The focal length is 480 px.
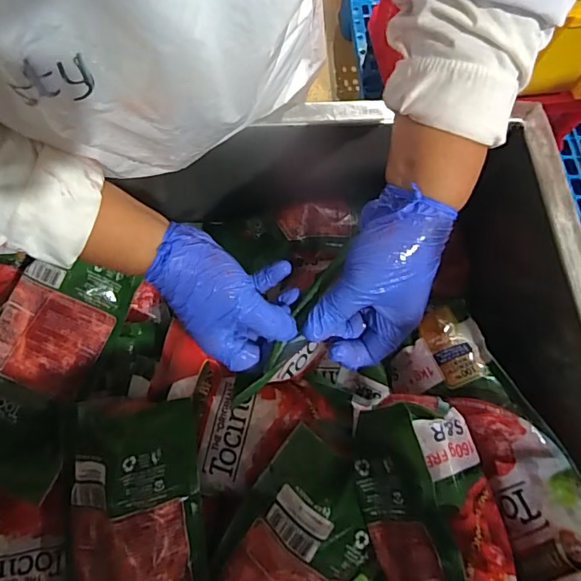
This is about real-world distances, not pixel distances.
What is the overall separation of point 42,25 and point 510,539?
485 millimetres

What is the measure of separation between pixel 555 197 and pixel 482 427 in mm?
214

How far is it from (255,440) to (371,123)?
12.84 inches

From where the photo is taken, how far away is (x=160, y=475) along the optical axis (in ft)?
1.520

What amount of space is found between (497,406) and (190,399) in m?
0.280

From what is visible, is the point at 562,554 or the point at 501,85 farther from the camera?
the point at 562,554

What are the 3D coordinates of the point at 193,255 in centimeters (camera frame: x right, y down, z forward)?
(-6.6, -2.5, 31.6)

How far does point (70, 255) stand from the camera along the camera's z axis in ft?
0.950

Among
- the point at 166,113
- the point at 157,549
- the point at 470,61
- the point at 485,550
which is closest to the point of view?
the point at 166,113

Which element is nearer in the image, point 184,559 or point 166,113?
point 166,113

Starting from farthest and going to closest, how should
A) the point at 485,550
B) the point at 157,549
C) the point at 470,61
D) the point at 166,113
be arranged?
1. the point at 157,549
2. the point at 485,550
3. the point at 470,61
4. the point at 166,113

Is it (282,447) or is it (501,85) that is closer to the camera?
(501,85)

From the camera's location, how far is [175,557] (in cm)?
47.0

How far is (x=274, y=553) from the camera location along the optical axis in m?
0.458

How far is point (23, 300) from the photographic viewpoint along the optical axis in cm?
48.5

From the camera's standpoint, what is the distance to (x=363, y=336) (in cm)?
36.8

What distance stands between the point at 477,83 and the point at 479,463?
0.313 metres

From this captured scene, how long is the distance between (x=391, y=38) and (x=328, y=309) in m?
0.194

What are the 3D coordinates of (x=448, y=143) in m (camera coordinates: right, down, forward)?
(0.100, -0.095, 0.301)

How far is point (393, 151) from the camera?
1.094ft

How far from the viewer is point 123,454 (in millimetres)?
441

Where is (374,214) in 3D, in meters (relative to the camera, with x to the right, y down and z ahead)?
(0.058, -0.056, 0.336)

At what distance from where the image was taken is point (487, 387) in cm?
47.8
